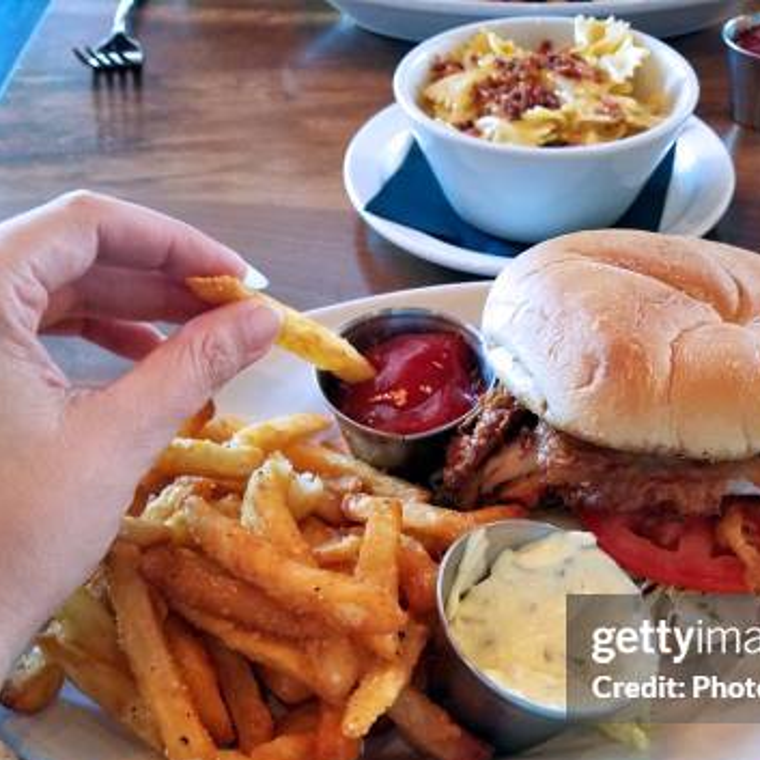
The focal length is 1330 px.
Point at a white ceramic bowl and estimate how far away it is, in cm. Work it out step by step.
Position in the image: (543, 173)
Edges: (420, 147), (674, 138)
Apparent size = √((674 − 420)² + (147 − 138)²) = 254 px
Physical size ≈ 10.1 cm
Distance = focal length × physical size ÷ apparent size = 1330 × 10.1 ÷ 254 = 52.9 cm
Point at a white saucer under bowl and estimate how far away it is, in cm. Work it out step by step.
Position in the image: (395, 141)
Edges: (347, 188), (735, 188)
Apparent size = 735 − 347 = 388 px
Physical size ≈ 17.3 cm
Distance = focal length × physical size ÷ apparent size = 1330 × 17.3 ÷ 388 = 59.3 cm
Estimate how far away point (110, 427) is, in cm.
33.6
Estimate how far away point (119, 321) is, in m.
0.439
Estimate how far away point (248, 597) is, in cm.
37.0
